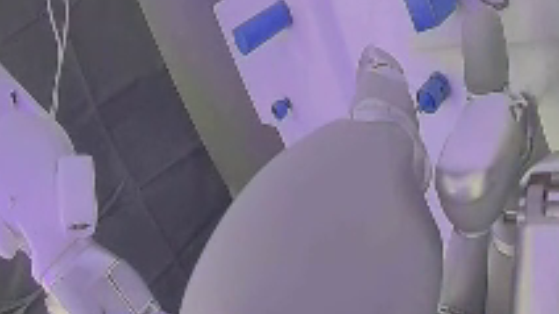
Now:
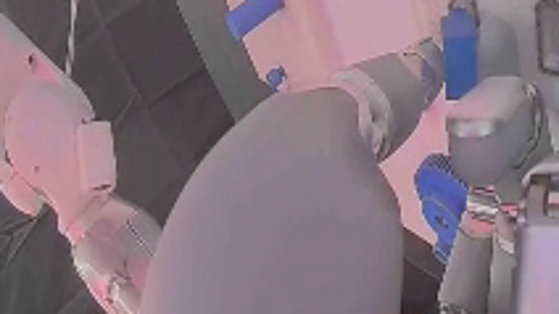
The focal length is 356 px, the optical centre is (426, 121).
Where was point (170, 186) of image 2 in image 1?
[166, 272]
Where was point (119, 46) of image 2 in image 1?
[111, 127]
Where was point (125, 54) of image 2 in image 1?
[117, 135]
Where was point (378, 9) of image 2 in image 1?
out of view
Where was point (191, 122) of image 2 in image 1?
[185, 206]
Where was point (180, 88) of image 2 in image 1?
[173, 170]
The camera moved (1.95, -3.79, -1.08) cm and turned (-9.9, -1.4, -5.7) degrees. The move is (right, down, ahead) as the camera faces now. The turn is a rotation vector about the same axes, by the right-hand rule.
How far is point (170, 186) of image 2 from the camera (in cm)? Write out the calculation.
Same point in image 1: (166, 272)
Lens distortion: too large to triangulate
Depth: about 108.4 cm
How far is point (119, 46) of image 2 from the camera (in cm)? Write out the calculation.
Same point in image 1: (111, 127)
Lens distortion: too large to triangulate
Depth: about 81.9 cm
